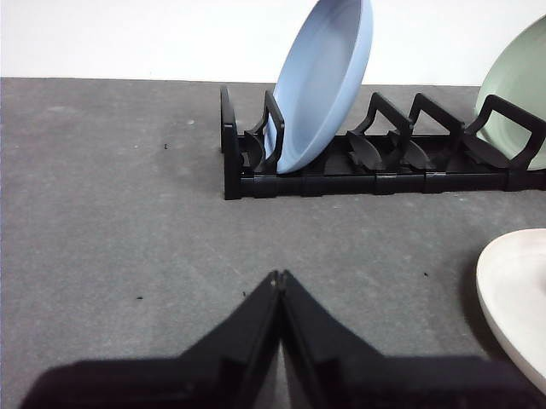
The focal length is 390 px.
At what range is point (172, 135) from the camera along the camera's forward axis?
1.609ft

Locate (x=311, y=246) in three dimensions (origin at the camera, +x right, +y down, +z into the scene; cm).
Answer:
(2.8, 3.6, 33.1)

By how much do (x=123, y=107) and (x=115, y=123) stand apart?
0.059 meters

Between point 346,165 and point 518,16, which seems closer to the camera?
point 346,165

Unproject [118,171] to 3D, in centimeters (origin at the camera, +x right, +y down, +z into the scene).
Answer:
(-16.8, -3.5, 40.6)

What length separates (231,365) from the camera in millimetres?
63

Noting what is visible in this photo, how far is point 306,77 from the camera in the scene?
44.9 cm

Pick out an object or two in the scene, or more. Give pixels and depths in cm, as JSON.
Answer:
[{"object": "rack", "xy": [375, 170], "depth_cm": 40.9}]

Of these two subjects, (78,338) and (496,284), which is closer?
(78,338)

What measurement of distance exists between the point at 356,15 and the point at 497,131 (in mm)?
254

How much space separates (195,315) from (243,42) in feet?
1.796

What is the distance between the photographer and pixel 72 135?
0.467 m

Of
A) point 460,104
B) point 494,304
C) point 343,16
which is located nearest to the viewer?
point 494,304

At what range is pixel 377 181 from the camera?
402mm

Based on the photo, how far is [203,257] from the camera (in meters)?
0.308

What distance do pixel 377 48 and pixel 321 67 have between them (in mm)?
365

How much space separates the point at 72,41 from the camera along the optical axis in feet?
2.057

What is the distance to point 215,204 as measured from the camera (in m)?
0.373
